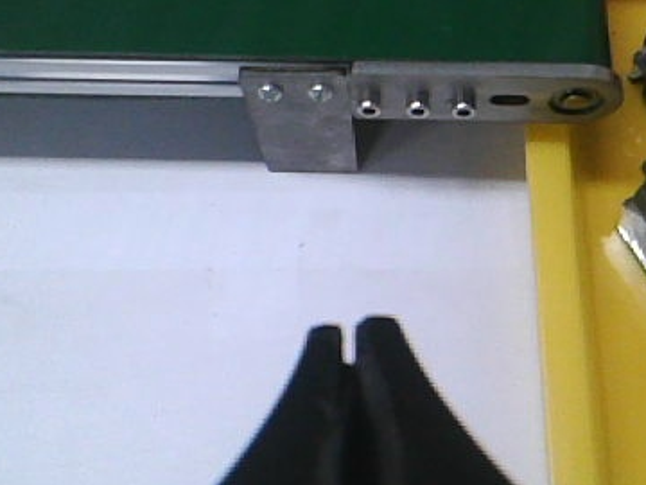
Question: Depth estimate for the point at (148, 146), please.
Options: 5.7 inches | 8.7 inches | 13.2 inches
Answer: 13.2 inches

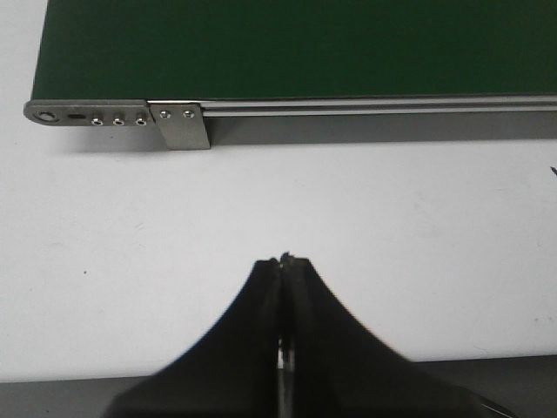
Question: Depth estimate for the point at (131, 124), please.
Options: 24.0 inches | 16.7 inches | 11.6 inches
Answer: 11.6 inches

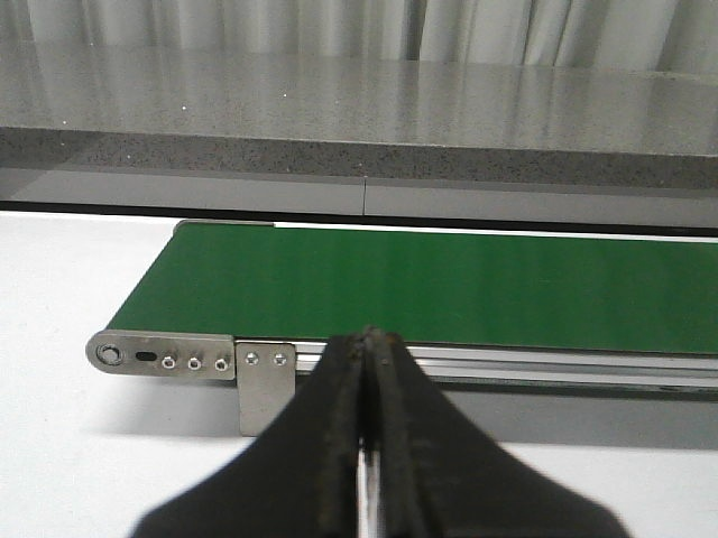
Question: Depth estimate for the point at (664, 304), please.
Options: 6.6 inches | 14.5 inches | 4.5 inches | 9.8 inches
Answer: 14.5 inches

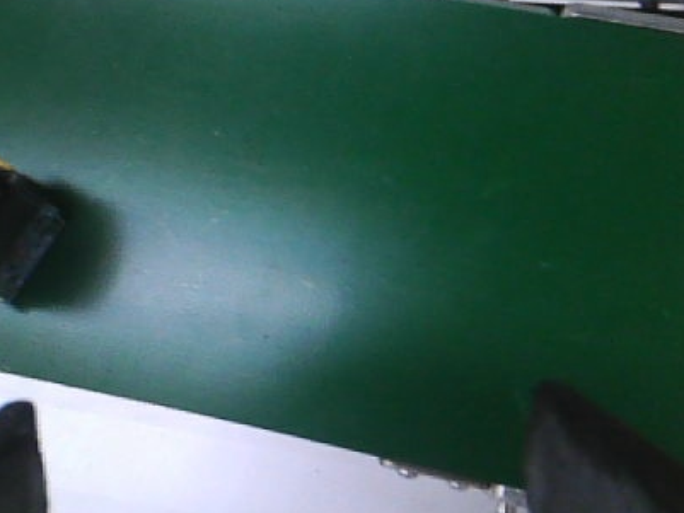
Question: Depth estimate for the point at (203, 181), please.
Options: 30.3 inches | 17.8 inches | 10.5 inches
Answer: 10.5 inches

